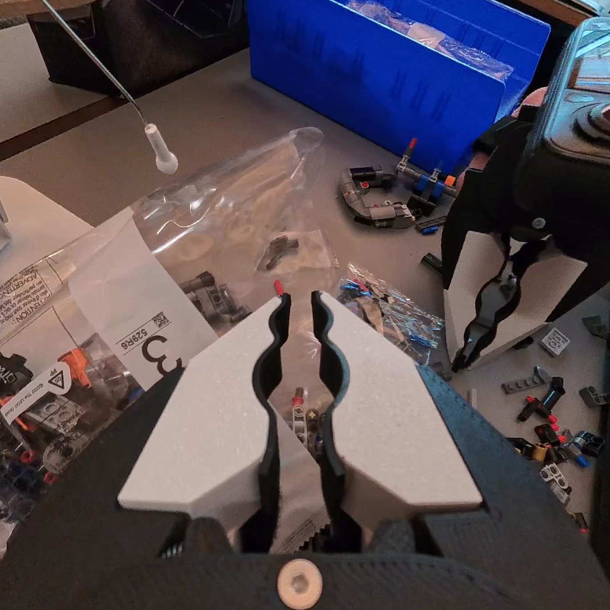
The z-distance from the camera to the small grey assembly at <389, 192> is 378 mm.
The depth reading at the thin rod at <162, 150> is 176 mm.
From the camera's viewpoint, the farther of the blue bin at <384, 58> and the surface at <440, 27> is the surface at <440, 27>.
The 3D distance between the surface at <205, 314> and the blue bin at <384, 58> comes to 301 mm.
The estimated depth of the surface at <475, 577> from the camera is 47 mm.
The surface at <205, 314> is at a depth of 239 mm.
